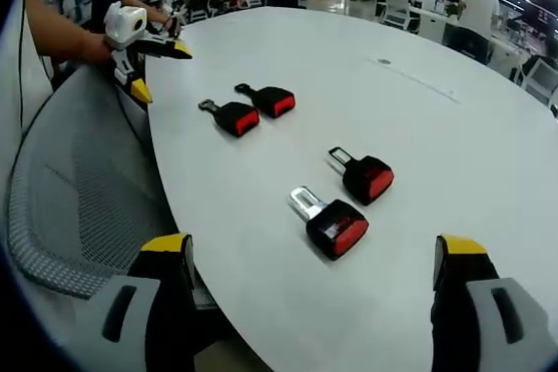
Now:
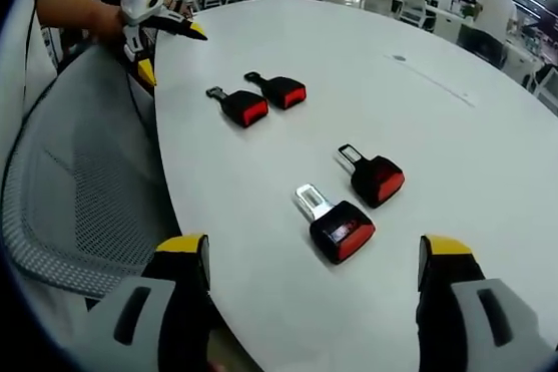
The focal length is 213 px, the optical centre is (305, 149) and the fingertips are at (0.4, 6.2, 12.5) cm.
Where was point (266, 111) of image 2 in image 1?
[258, 120]
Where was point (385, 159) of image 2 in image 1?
[374, 159]
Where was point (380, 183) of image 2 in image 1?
[370, 181]
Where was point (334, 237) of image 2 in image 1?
[329, 234]
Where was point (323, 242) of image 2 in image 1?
[319, 239]
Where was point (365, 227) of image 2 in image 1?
[358, 222]
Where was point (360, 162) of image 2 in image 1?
[350, 163]
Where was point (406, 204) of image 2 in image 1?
[397, 199]
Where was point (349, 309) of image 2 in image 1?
[349, 303]
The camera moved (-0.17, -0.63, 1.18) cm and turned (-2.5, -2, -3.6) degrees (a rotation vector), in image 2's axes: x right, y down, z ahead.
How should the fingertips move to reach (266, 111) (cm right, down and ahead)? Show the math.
Match in image 1: (258, 120)
Lens distortion: small
Corrected for the turn = (258, 120) rotated by (2.5, 2, 3.6) degrees = (268, 108)
Parallax in y = 108 - 111 = -3 px, too small to triangulate
Estimated depth ≈ 34.0 cm
Right of the camera = (x - centre x) · depth / focal length = (266 - 305) · 34.0 / 213 = -6.2 cm
Down from the camera = (y - centre y) · depth / focal length = (111 - 149) · 34.0 / 213 = -6.1 cm
Offset = (right, down, depth) - fingertips = (-6.2, -6.1, 34.0) - (0.4, 6.2, 12.5) = (-6.6, -12.3, 21.5) cm
Would closing now pinch that exact spot? no
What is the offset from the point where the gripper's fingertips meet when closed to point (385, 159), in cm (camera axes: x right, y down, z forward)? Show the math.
Match in image 1: (374, 159)
Lens distortion: small
Corrected for the turn = (374, 159) rotated by (2.5, 2, 3.6) degrees = (382, 154)
Parallax in y = 154 - 159 = -5 px, too small to triangulate
Estimated depth ≈ 24.8 cm
Right of the camera ≈ 9.8 cm
Down from the camera ≈ 1.3 cm
Offset = (right, down, depth) - fingertips = (9.8, 1.3, 24.8) - (0.4, 6.2, 12.5) = (9.4, -4.9, 12.3) cm
Would closing now pinch that exact spot? no
